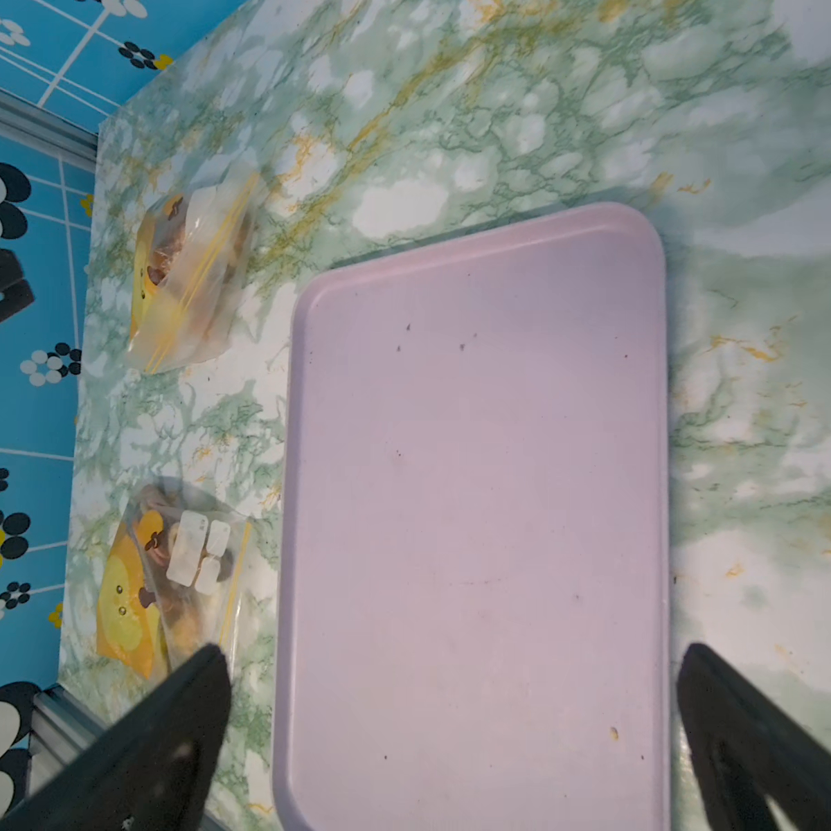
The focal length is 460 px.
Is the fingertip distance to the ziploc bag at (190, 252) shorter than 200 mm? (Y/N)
N
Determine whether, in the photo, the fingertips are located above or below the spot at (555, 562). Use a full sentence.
The fingertips appear below the spot at (555, 562) in the photo.
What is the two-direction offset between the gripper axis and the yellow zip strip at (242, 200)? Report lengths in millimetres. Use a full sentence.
The alignment correction needed for the yellow zip strip at (242, 200) in the gripper's frame is 176 mm left and 59 mm up.
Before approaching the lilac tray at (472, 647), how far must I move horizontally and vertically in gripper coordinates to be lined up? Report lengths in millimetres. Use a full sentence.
In the gripper's own frame, pointing the fingers straight at the lilac tray at (472, 647) calls for a shift of 17 mm right and 144 mm down.
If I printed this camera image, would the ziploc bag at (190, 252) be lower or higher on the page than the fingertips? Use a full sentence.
The ziploc bag at (190, 252) is higher in the camera image.
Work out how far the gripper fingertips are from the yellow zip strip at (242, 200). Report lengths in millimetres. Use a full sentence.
From the end effector fingertips to the yellow zip strip at (242, 200) it is 414 mm.
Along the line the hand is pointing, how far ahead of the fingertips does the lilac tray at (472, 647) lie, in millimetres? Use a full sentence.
The lilac tray at (472, 647) lies ahead of the gripper tips, along the gripper axis, by 116 mm.
